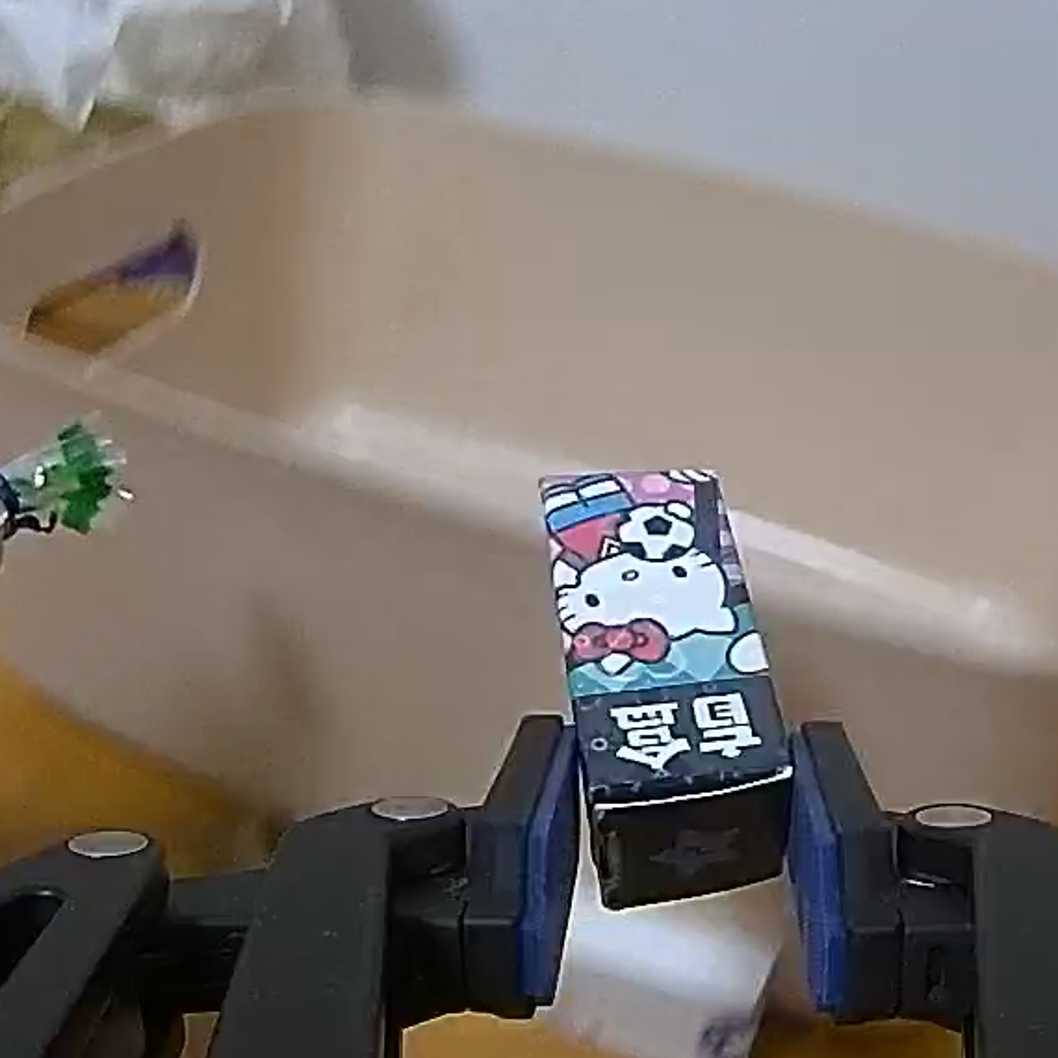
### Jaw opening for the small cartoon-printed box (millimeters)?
21

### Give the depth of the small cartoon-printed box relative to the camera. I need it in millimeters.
137

